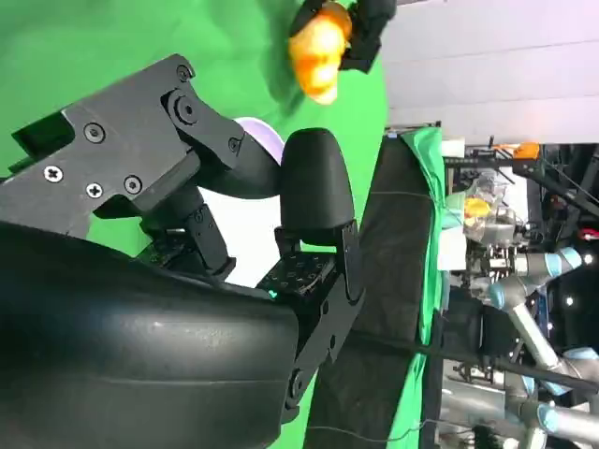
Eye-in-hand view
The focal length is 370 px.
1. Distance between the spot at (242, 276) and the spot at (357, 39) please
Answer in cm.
about 29 centimeters
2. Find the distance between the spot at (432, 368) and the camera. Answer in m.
about 1.03 meters
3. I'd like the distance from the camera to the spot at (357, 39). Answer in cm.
about 40 centimeters
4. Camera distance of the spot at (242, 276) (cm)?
about 38 centimeters
